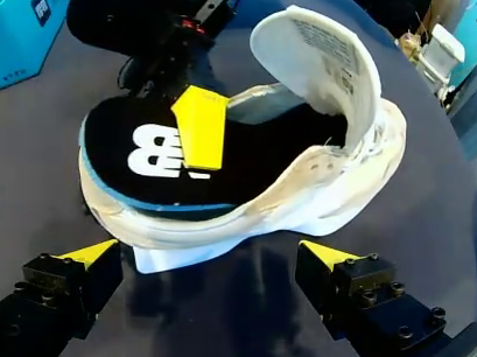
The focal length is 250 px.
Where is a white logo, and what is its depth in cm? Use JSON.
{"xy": [154, 160], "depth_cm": 10.9}
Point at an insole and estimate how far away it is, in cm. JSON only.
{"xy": [133, 145], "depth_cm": 10.7}
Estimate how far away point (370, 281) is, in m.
0.066
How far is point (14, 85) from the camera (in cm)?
30.2
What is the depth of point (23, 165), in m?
0.231
